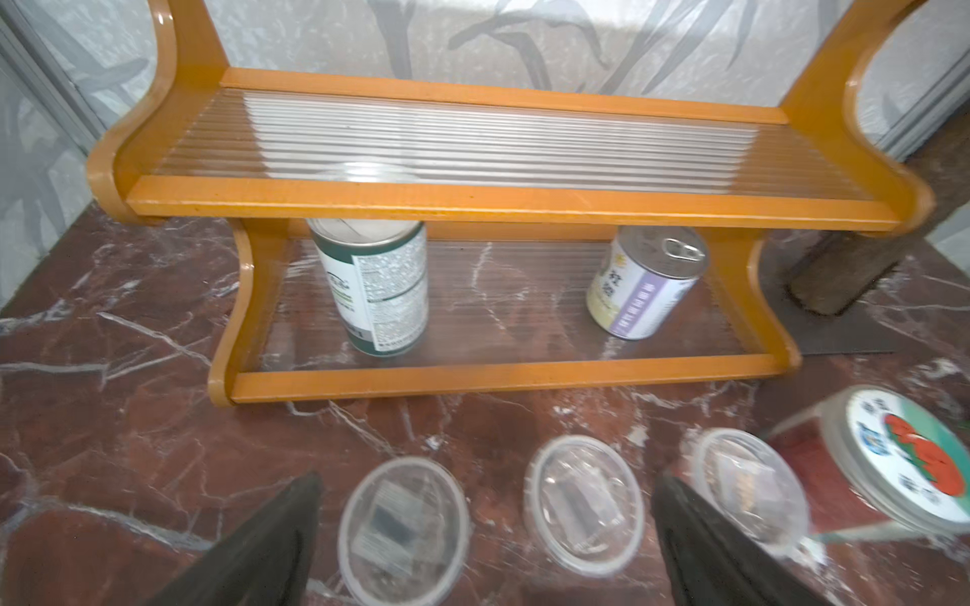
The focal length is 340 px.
| TCP delta to the lid @ (402,539) | 0.043 meters left, 0.102 meters down, 0.047 meters forward |
| the labelled tin can @ (655,263) forward offset from the fingertips along the gripper's pointing direction | 0.190 meters |
| TCP lateral offset to the labelled tin can @ (655,263) | 0.136 meters right |
